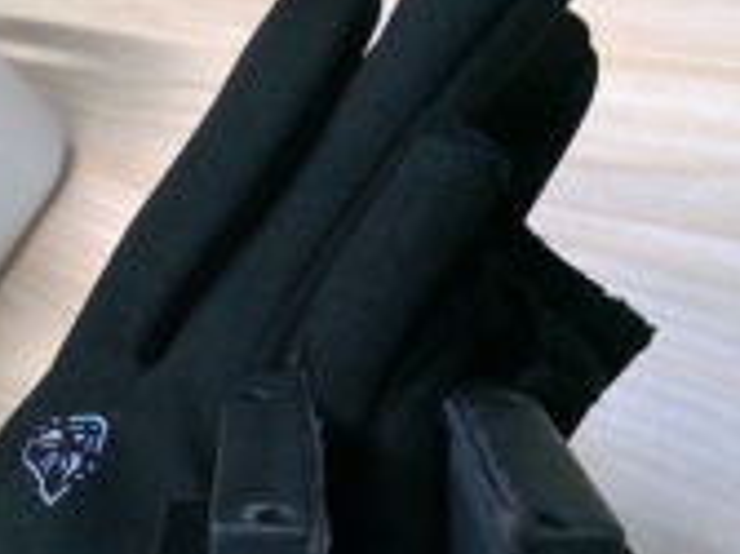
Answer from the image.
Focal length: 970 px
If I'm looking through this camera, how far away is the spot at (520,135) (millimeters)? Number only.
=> 118
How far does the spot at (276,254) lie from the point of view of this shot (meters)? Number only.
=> 0.116
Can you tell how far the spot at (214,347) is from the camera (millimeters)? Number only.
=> 118
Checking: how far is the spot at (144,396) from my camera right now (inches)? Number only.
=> 4.8
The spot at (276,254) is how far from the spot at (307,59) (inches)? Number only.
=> 0.9
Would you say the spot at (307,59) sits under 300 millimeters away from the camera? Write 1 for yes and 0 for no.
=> 1
